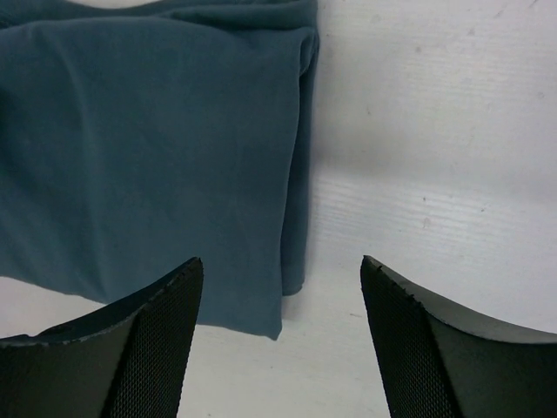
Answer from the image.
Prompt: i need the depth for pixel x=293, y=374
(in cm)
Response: Along the camera's viewing axis, pixel x=293, y=374 is 29.4 cm out.

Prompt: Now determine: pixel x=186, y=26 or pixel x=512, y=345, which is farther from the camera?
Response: Between pixel x=186, y=26 and pixel x=512, y=345, the greater distance from the camera belongs to pixel x=186, y=26.

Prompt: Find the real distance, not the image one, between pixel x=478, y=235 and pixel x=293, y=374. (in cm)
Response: The estimated distance from pixel x=293, y=374 to pixel x=478, y=235 is 18.7 cm.

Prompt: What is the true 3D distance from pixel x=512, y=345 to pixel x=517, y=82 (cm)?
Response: The real-world distance between pixel x=512, y=345 and pixel x=517, y=82 is approximately 17.9 cm.

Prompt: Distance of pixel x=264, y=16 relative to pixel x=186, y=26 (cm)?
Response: The segment joining pixel x=186, y=26 and pixel x=264, y=16 has a length of 4.2 cm.

